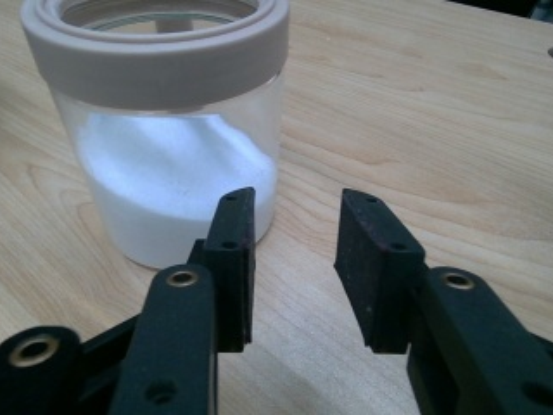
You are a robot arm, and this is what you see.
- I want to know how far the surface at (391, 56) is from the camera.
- ~31.7cm
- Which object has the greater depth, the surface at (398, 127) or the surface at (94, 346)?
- the surface at (398, 127)
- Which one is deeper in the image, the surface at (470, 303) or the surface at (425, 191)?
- the surface at (425, 191)
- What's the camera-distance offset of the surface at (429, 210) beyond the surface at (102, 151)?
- ~7.3cm
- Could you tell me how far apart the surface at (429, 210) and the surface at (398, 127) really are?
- ~7.4cm
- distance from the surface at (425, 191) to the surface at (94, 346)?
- ~17.5cm
